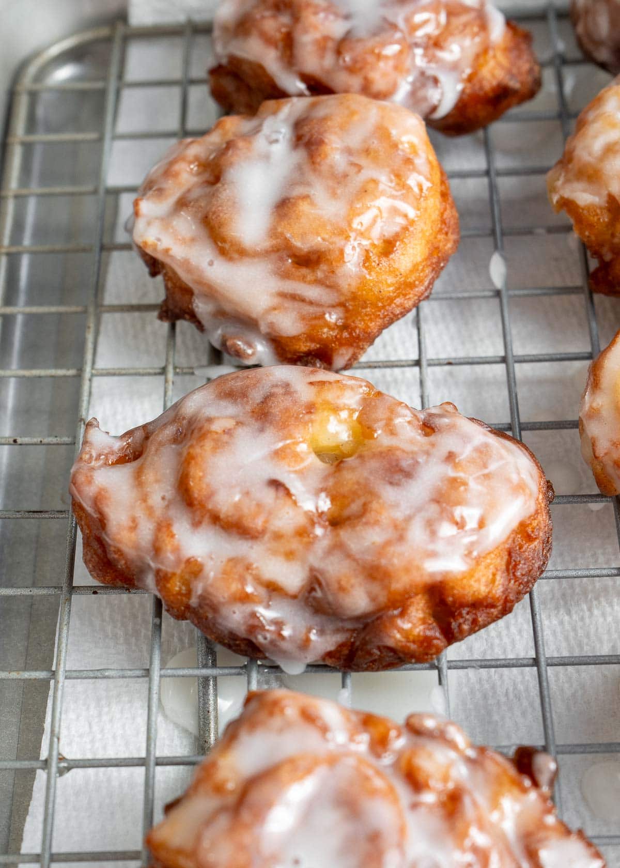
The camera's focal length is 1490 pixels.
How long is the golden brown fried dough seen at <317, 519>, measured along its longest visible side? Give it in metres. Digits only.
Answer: 0.097
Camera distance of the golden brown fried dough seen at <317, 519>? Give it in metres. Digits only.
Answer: 0.296
